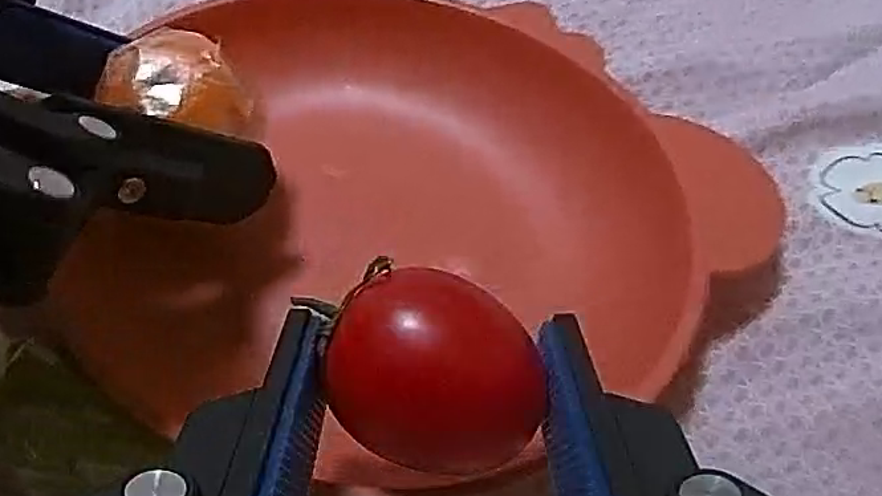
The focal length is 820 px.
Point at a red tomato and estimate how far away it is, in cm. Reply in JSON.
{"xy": [427, 368], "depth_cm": 10.8}
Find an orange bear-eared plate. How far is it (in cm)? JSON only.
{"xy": [472, 141], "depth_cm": 20.2}
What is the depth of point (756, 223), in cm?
16.4
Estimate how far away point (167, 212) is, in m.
0.147
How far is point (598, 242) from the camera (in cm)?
17.5
